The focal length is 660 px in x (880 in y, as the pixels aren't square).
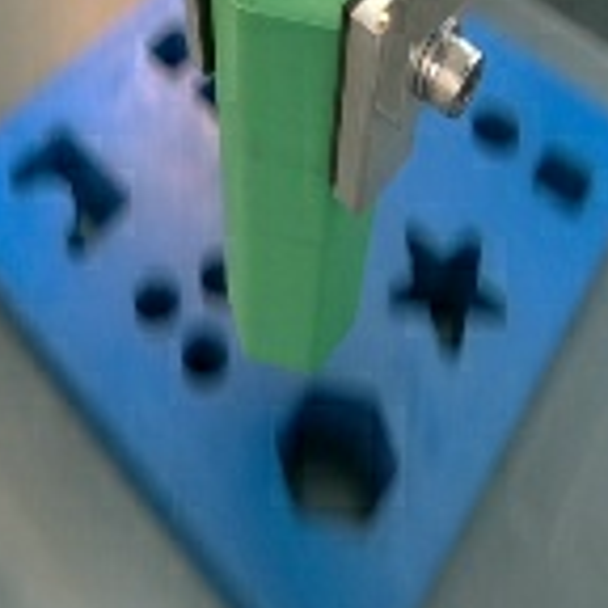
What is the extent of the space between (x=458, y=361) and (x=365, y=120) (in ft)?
0.50

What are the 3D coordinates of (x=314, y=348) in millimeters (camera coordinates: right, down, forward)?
(2, 8, 171)

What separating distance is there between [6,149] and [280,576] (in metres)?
0.18

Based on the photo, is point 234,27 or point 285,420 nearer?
point 234,27

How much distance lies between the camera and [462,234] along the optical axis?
0.28m

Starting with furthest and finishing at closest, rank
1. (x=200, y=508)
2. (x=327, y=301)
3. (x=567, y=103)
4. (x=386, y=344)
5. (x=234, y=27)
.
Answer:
1. (x=567, y=103)
2. (x=386, y=344)
3. (x=200, y=508)
4. (x=327, y=301)
5. (x=234, y=27)

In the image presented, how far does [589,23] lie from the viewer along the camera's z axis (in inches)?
15.63

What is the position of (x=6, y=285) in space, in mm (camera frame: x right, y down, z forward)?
(-117, -5, 252)

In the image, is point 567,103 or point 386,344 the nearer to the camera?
point 386,344

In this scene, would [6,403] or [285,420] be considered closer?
[285,420]

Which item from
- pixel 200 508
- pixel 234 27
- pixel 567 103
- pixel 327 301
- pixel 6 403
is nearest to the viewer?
pixel 234 27

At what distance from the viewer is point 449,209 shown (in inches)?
11.02

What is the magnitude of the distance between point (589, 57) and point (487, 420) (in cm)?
23.5

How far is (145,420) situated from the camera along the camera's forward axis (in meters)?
0.23

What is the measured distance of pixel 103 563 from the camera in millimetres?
261

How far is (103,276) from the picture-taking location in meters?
0.26

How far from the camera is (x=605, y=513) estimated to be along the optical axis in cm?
28.3

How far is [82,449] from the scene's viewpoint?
0.916 ft

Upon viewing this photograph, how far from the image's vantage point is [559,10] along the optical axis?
15.93 inches

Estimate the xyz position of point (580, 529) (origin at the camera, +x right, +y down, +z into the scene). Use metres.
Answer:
(0.111, 0.068, 0.280)

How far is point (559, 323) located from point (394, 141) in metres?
0.17

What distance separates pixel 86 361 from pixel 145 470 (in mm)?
40

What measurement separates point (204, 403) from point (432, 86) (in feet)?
0.49
